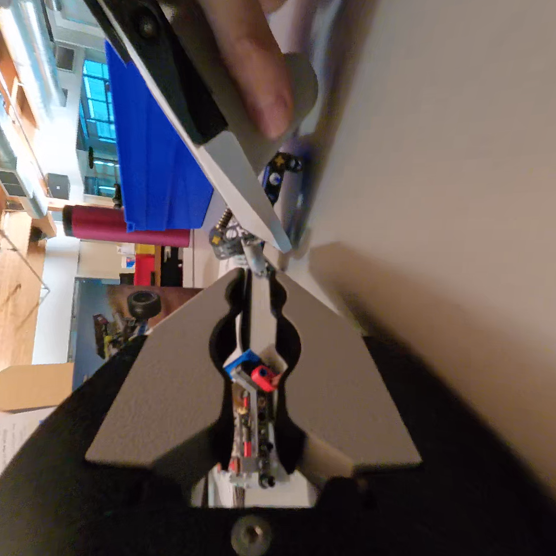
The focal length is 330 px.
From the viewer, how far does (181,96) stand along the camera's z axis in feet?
0.393

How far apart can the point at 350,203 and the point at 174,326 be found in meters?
0.079

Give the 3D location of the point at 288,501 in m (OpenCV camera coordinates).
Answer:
(0.005, 0.114, 0.159)

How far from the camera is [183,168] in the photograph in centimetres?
36.0

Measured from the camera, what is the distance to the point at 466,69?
0.088 metres

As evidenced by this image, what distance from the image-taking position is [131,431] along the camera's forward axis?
0.065 m

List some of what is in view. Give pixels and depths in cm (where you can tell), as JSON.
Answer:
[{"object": "blue bin", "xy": [154, 169], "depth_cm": 35.0}, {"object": "maroon cylinder", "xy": [119, 224]}]

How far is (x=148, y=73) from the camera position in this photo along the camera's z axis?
0.373ft

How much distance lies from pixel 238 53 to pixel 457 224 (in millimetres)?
95

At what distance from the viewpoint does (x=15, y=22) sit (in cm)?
476.6

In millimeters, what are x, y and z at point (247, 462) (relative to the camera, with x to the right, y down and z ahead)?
(-17, 99, 166)

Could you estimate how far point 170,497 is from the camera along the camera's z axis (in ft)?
0.174

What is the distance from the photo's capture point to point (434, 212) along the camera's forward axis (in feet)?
0.304

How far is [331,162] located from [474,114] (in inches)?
2.60
